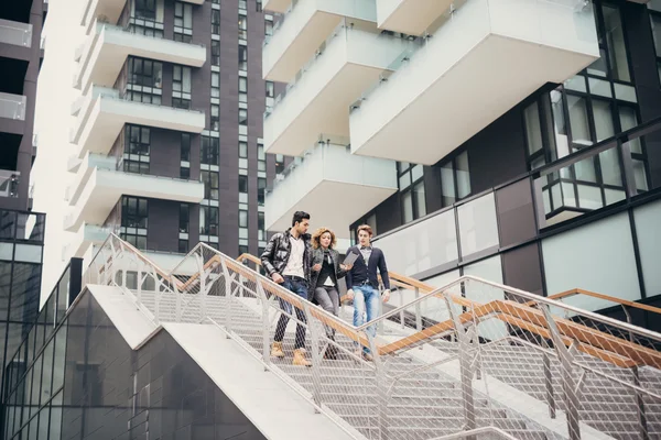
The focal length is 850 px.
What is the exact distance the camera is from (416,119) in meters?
18.1

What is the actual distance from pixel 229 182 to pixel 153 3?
39.0 feet

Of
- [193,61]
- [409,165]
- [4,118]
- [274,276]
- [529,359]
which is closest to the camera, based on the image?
[529,359]

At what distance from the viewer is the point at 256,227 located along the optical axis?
54.4m

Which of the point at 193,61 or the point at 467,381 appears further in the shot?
the point at 193,61

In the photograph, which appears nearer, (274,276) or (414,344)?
(414,344)

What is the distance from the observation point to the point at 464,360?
7.17m

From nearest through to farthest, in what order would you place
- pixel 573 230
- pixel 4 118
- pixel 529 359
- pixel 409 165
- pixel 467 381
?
pixel 467 381, pixel 529 359, pixel 573 230, pixel 409 165, pixel 4 118

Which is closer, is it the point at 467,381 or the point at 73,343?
the point at 467,381

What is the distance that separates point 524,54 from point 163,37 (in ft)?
125

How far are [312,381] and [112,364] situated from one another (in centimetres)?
565

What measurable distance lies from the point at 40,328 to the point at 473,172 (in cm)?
1152

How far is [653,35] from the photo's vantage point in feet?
55.9

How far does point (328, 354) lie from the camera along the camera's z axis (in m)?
8.59

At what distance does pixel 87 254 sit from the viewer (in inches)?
1617

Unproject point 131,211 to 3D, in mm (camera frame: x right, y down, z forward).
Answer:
(-10740, -446, 45719)

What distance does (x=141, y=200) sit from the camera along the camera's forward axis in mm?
46312

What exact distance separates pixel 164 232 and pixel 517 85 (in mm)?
33690

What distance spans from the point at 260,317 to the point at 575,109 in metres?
9.00

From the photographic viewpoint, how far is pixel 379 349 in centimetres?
808

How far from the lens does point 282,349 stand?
32.2 feet

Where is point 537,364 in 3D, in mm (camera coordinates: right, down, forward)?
(2114, 1483, 8664)

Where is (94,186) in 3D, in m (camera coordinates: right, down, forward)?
(-11.93, -1.70, 42.75)
